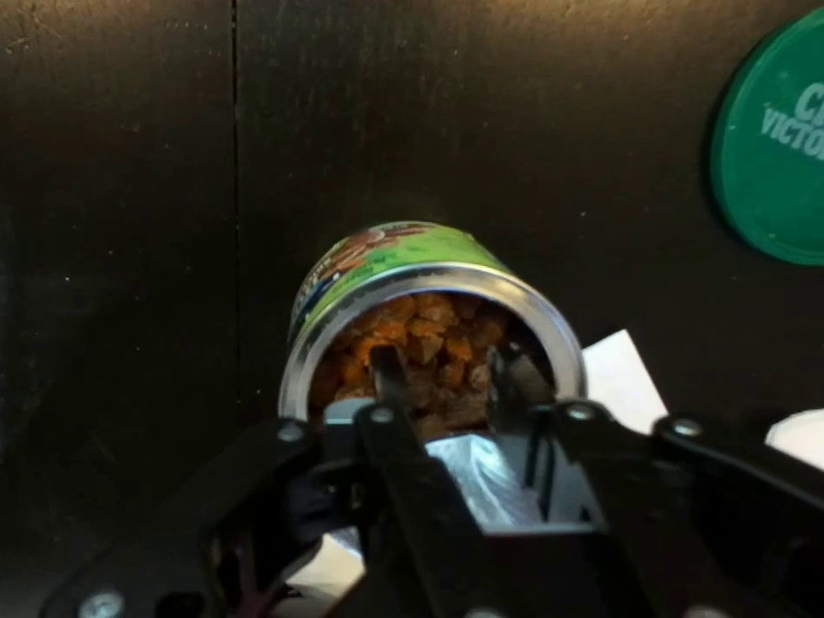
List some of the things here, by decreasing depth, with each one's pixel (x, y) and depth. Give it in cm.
- white paper: [619, 379]; 24.2 cm
- green nut can: [371, 267]; 17.0 cm

